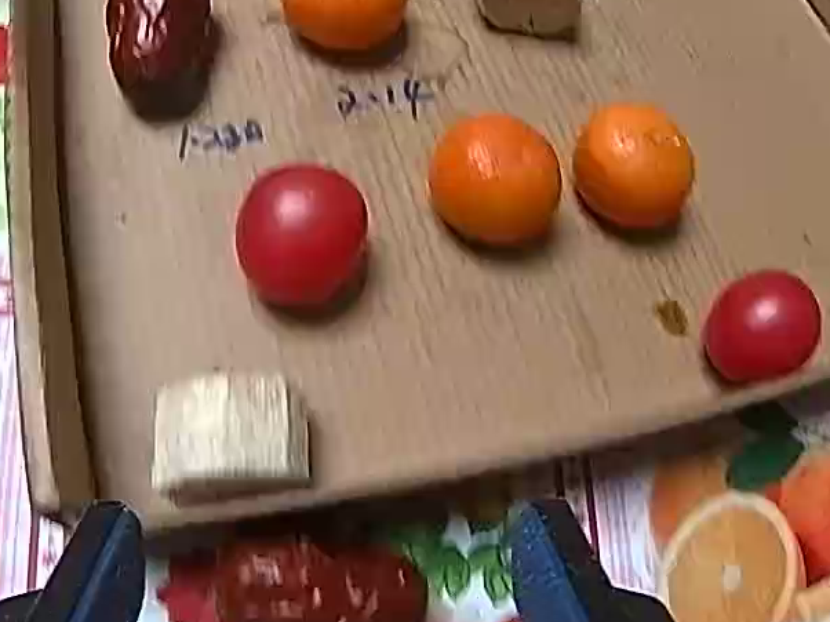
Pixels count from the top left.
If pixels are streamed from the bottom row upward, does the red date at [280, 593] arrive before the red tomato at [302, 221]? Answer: yes
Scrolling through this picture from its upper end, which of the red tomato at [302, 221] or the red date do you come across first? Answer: the red tomato
